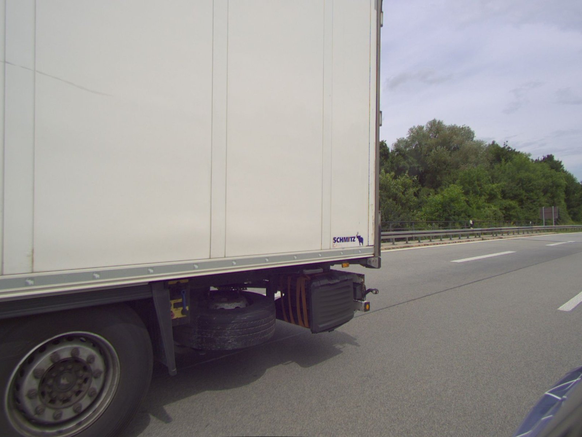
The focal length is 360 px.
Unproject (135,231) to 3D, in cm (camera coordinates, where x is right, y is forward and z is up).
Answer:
(-97, 218, -8)

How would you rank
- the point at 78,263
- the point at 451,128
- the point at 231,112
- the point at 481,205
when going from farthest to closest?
the point at 451,128 > the point at 481,205 > the point at 231,112 > the point at 78,263

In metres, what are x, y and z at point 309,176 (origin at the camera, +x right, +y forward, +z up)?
(0.16, 3.27, 0.36)

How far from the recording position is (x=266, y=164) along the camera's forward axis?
2.95 meters

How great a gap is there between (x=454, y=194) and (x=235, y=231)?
43.9 metres

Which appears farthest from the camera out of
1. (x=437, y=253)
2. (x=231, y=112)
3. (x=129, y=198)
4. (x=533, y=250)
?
(x=533, y=250)

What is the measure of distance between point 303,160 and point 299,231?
62 cm

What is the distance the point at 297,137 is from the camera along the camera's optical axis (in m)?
3.20

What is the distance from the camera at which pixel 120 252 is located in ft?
6.94

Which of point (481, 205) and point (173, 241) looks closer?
point (173, 241)

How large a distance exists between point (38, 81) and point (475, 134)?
71.2m

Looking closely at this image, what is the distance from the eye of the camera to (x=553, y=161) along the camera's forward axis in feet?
207

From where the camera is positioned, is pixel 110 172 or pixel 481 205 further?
pixel 481 205

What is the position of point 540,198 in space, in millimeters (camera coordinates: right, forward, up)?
(32784, 50111, 2536)

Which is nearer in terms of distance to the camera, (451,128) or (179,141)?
(179,141)

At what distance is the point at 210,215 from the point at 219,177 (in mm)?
276

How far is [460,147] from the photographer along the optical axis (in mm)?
65358

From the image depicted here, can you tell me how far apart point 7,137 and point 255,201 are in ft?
5.28

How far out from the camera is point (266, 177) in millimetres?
2950

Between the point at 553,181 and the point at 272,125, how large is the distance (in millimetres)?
60622

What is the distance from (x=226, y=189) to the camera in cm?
310

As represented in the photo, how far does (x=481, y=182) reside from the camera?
4322cm

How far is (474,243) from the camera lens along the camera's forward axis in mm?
20254
